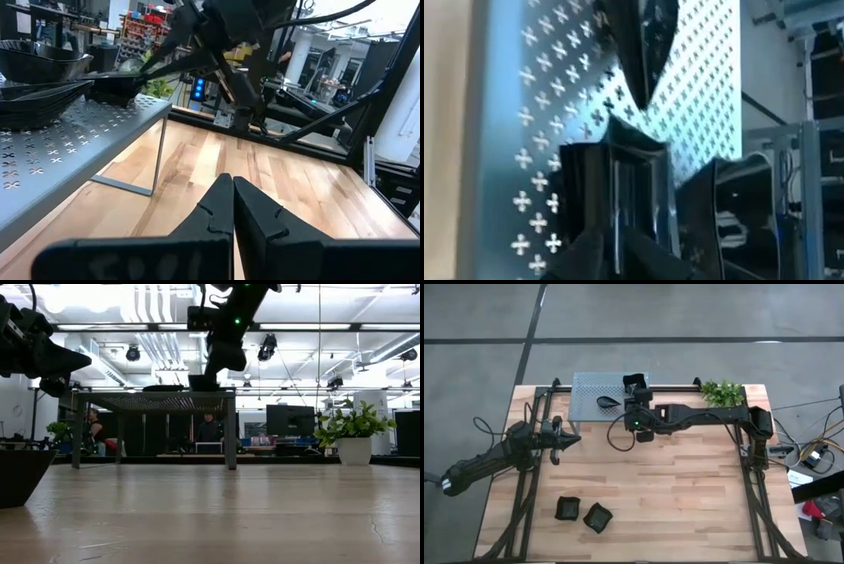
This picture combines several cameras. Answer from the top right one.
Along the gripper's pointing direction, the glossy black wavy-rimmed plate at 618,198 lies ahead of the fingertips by 1.1 inches.
